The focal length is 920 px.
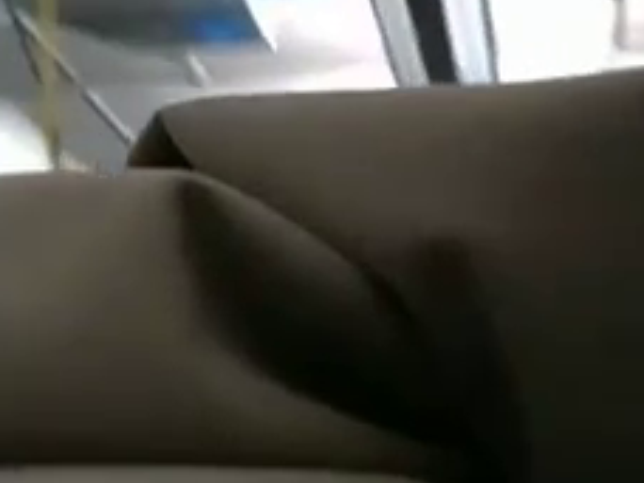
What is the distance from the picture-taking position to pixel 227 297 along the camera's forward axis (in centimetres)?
8.1

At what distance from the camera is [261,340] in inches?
3.21

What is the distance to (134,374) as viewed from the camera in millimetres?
77

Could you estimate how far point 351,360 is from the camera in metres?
0.081

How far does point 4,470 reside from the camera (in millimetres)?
70
